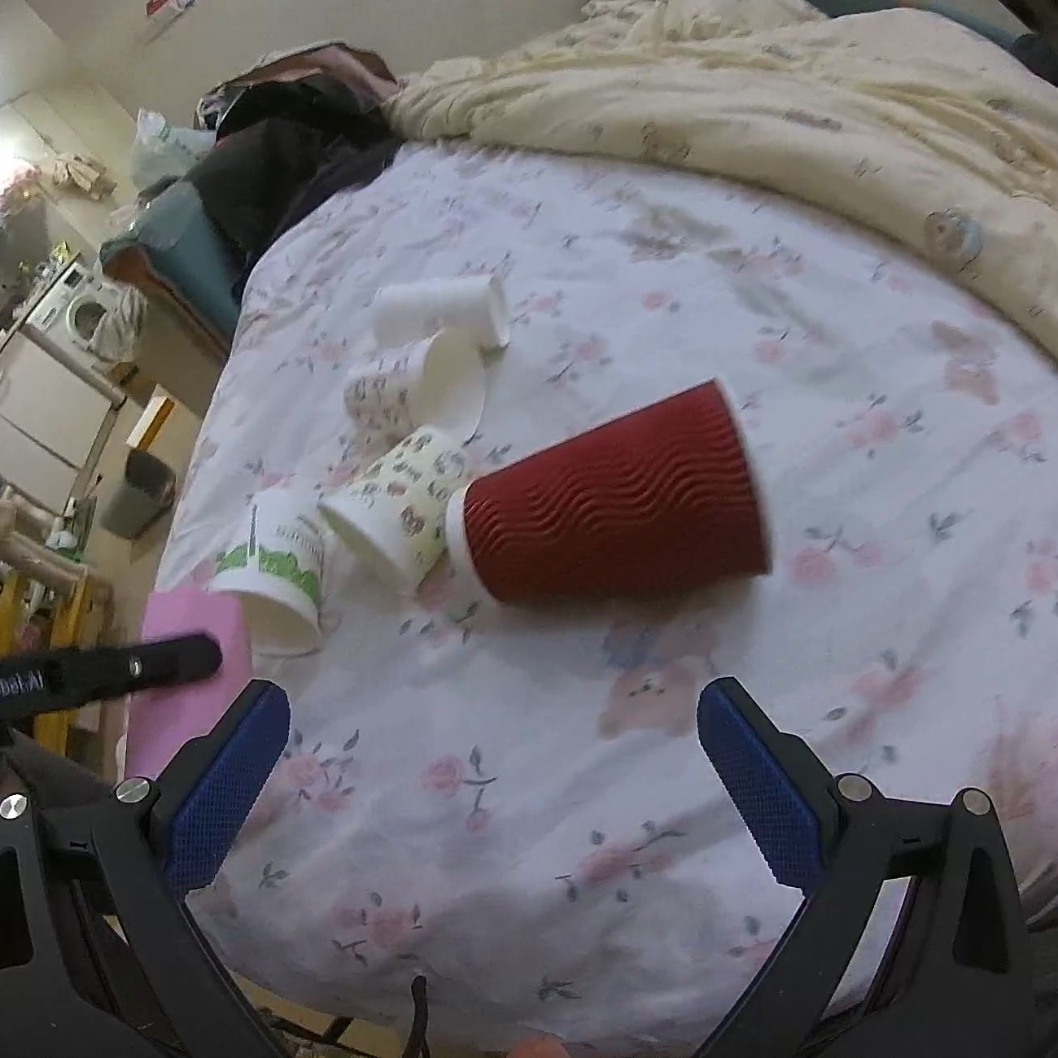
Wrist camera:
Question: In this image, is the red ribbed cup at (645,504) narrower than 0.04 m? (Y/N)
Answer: N

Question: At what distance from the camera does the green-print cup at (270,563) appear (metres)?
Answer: From the viewpoint of this photo, the green-print cup at (270,563) is 0.246 m away.

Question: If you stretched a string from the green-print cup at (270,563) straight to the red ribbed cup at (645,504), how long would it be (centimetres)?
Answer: Between the green-print cup at (270,563) and the red ribbed cup at (645,504), the distance is 18.8 cm.

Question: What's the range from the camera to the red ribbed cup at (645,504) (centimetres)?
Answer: The red ribbed cup at (645,504) has a depth from the camera of 17.4 cm.

